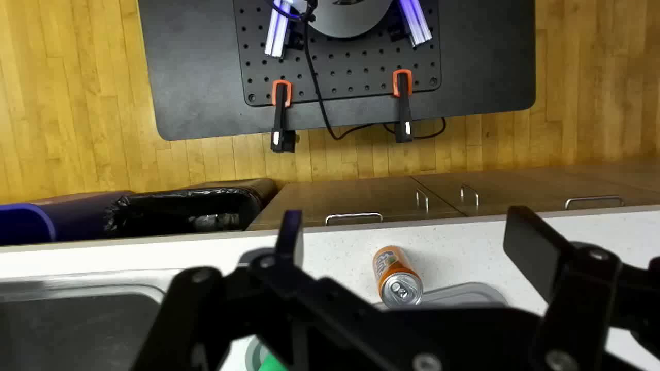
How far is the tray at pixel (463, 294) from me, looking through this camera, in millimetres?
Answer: 585
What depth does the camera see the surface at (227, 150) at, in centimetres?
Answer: 147.3
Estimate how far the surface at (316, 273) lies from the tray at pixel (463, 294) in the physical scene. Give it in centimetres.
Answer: 23.0
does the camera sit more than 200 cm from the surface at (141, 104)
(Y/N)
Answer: N
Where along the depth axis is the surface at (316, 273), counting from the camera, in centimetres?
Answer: 58.1
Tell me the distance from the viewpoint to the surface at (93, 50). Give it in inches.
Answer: 55.7
